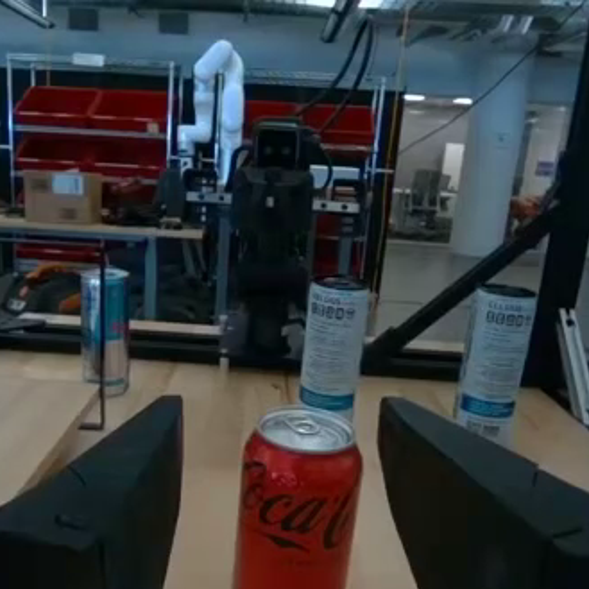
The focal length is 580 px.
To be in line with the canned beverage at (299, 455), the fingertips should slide 0.017 m right.
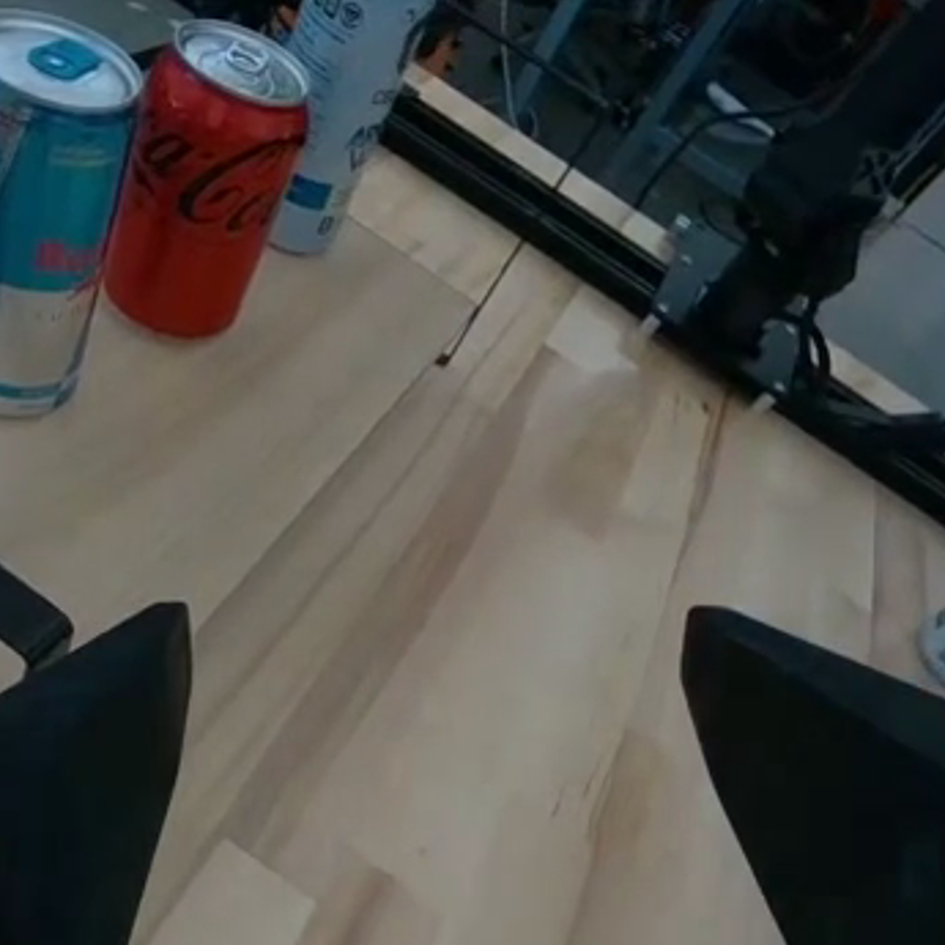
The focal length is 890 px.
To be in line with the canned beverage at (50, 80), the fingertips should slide 0.106 m left.
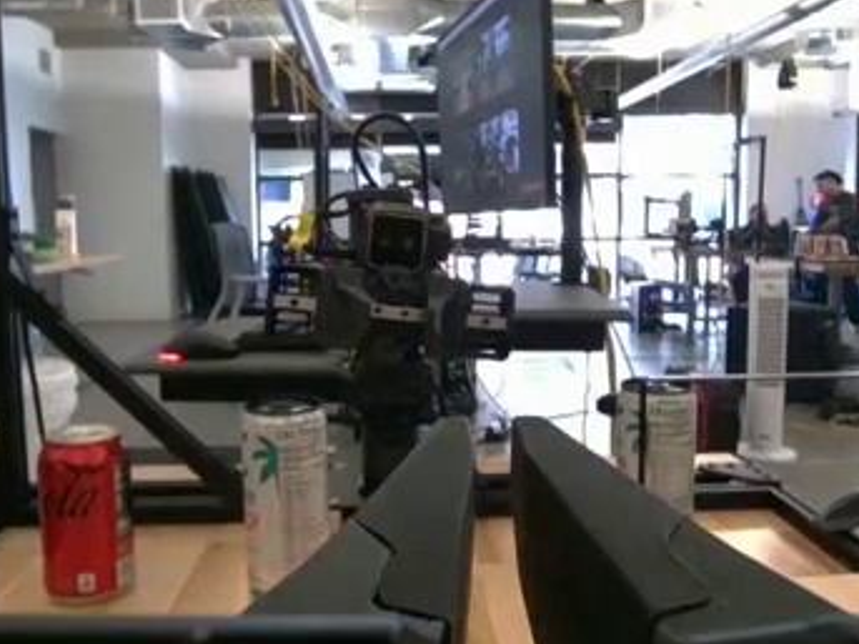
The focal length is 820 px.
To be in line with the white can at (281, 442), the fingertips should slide 0.103 m left.
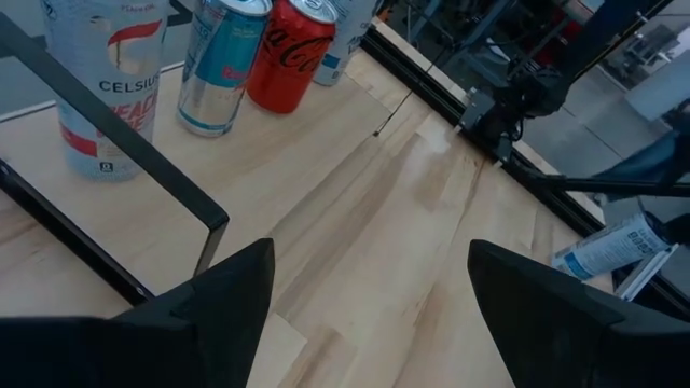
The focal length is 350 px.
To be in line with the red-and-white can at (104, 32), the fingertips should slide 0.132 m left.
